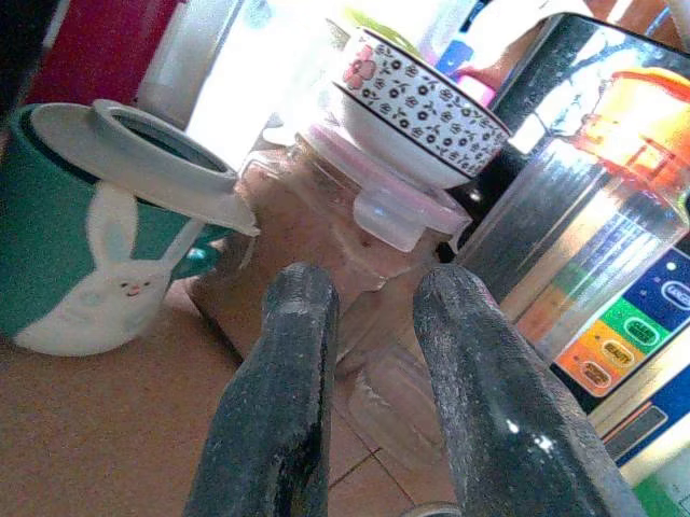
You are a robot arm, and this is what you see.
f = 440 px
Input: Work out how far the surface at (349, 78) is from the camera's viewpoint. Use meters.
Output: 0.216
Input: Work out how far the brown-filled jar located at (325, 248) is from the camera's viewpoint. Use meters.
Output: 0.221
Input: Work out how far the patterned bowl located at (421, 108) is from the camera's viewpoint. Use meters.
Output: 0.206
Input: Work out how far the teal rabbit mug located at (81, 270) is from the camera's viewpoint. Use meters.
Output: 0.170
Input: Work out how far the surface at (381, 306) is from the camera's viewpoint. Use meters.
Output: 0.244
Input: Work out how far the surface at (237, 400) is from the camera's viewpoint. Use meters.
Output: 0.061
